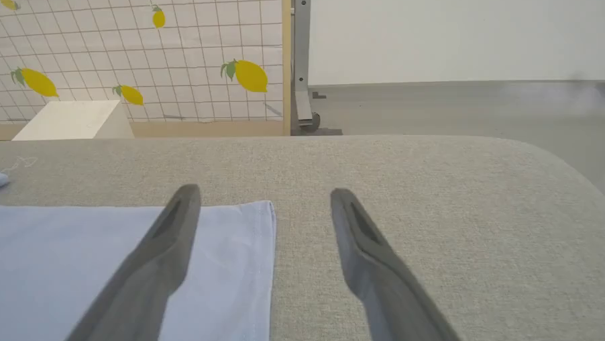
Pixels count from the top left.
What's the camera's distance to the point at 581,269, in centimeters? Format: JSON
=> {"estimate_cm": 28.2}
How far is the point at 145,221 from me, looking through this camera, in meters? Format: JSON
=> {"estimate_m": 0.280}
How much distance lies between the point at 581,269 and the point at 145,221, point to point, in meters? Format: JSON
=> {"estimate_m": 0.355}
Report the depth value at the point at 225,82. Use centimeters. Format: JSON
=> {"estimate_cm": 84.3}
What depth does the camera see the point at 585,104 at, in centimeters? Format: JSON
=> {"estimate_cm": 111.6}
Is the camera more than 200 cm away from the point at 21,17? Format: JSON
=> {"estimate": false}
